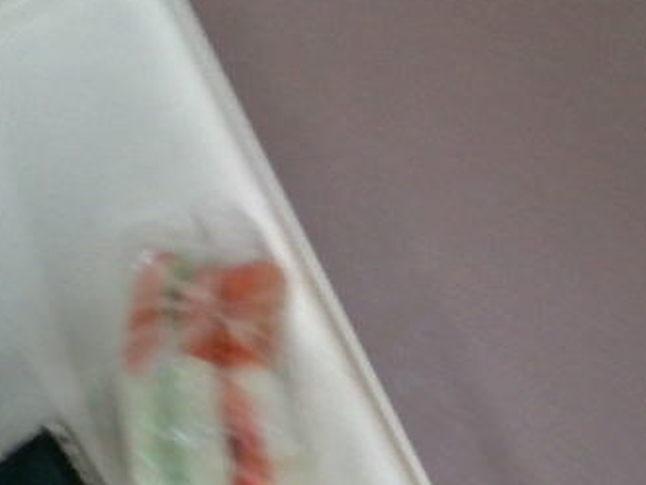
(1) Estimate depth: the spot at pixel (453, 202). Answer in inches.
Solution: 12.0 in
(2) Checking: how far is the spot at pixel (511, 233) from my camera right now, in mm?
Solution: 305 mm
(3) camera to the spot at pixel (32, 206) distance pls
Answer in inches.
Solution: 11.7 in
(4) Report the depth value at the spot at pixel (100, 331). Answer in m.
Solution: 0.291 m
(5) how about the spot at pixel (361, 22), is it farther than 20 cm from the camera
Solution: Yep
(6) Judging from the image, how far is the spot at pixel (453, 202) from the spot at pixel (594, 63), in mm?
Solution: 85 mm
